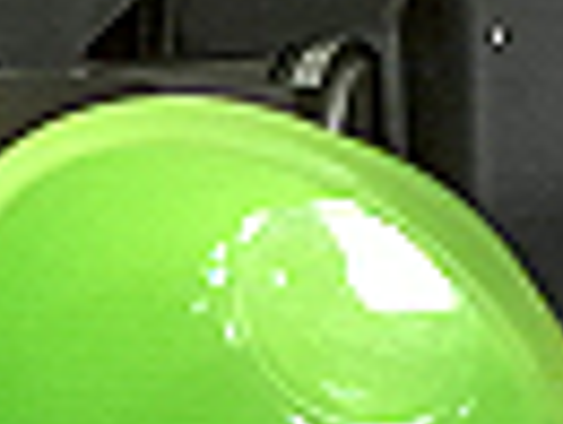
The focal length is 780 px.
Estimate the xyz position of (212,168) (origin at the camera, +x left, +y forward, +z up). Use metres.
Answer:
(0.012, 0.154, 0.008)

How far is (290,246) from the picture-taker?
0.554 feet

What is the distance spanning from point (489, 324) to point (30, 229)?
0.09m

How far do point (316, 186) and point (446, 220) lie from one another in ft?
0.10

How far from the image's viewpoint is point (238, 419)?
6.93 inches

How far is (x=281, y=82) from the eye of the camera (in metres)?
0.37

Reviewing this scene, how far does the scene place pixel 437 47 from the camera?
1.356 ft

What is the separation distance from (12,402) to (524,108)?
0.30 m

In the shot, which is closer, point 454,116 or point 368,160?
point 368,160

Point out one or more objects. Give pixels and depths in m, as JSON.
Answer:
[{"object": "green bowl", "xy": [264, 359], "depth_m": 0.178}]

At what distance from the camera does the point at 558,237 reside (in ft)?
1.25

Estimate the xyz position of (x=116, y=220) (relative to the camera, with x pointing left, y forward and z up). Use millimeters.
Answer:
(31, 162, -1)

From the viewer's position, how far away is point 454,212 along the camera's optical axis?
126mm

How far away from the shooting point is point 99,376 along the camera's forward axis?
0.560ft

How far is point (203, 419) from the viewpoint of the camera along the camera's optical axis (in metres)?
0.17

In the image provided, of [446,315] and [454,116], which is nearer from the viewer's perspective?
[446,315]

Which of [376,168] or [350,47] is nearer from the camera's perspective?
[376,168]

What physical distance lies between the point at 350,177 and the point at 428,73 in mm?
311
